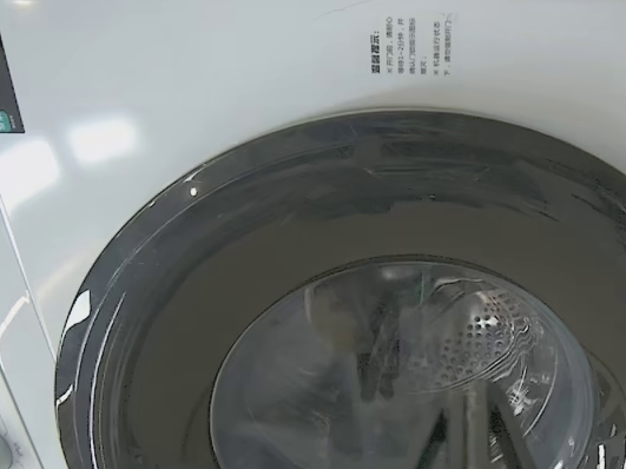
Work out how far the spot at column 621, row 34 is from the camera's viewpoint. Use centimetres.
31.5
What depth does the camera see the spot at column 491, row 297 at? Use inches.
15.7
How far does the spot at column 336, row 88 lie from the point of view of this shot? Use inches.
13.9
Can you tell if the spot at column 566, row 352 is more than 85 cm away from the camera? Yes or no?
No
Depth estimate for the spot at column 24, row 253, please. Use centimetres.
41.5
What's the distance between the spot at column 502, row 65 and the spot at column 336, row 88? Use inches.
3.8
